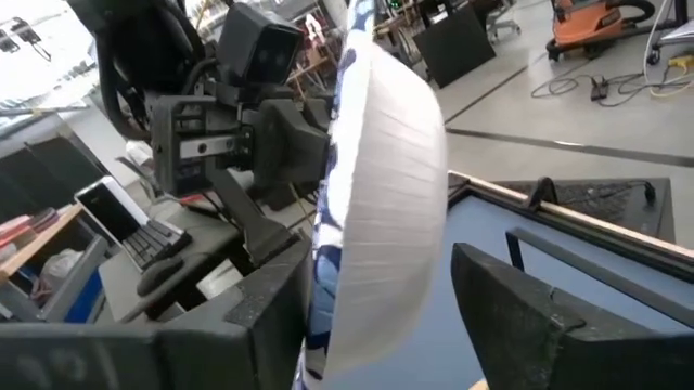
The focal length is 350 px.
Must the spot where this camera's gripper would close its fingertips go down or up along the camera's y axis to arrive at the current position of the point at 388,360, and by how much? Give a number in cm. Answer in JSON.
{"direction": "down", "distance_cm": 19.4}

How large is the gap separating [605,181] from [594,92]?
2281mm

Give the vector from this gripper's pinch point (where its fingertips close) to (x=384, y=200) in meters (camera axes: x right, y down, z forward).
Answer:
(-0.002, -0.018, -0.025)

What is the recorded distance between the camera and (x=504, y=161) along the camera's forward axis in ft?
8.147

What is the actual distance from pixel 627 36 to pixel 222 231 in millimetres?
3930

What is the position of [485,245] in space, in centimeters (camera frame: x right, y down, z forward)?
(21.4, 7.5, 54.7)

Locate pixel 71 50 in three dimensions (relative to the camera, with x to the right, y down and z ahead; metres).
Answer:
(-3.109, -1.647, 3.847)

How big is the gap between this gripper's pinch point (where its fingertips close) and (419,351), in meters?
0.385

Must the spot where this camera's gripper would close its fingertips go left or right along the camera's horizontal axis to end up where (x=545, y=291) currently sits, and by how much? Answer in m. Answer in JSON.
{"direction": "right", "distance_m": 0.030}

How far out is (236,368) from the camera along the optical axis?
0.176ft

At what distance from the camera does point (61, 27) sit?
3762 millimetres

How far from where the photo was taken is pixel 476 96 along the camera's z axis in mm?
3788

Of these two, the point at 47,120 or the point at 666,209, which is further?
the point at 47,120

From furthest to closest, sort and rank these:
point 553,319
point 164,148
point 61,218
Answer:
point 61,218 > point 164,148 > point 553,319

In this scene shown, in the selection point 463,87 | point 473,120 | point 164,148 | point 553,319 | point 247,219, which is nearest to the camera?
point 553,319

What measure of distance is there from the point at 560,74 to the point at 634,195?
2.997 m

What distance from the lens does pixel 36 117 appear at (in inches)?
146.40

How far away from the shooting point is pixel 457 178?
28.35 inches

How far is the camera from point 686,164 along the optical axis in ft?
5.576

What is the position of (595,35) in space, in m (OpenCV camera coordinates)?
(2.307, -1.522, 3.223)

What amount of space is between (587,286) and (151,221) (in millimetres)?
1297

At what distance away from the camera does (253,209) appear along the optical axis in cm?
58.6

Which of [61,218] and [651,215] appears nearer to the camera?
[651,215]

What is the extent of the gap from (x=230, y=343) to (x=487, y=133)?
10.549 ft

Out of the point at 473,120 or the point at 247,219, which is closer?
the point at 247,219

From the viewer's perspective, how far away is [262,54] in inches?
9.85

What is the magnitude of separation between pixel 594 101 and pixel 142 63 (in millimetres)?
3153
